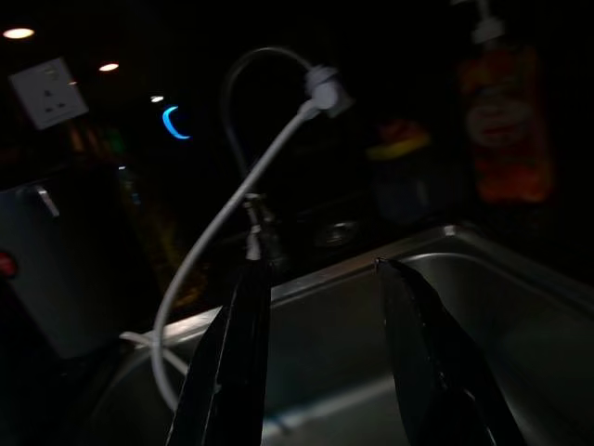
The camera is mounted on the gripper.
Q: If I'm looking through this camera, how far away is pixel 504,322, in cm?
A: 43.5 cm
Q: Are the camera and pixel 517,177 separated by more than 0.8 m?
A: Nope
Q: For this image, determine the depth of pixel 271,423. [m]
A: 0.551 m
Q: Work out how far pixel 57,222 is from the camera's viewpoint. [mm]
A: 472 mm
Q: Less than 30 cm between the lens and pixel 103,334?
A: Nope
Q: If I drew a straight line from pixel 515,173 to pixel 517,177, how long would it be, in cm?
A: 0.6 cm
